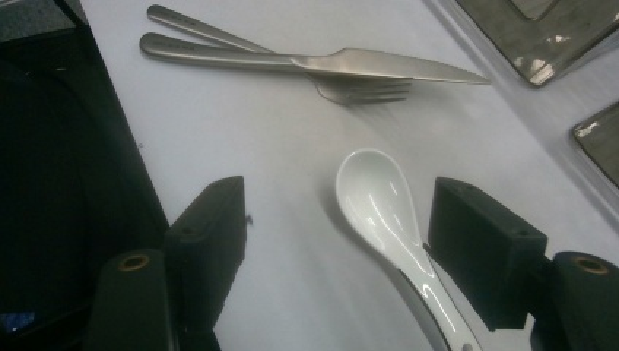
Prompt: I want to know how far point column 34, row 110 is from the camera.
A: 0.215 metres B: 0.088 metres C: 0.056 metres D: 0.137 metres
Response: A

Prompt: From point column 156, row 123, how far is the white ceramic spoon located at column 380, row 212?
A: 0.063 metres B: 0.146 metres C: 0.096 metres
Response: B

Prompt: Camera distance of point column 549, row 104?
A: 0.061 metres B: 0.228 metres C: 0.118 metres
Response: B

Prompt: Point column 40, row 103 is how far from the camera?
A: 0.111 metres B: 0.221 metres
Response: B

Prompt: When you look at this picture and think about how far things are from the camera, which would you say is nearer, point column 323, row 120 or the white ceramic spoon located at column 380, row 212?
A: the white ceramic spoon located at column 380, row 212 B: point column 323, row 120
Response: A

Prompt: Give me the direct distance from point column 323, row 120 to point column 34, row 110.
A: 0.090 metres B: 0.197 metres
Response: B

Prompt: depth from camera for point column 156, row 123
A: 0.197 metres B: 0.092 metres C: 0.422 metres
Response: A

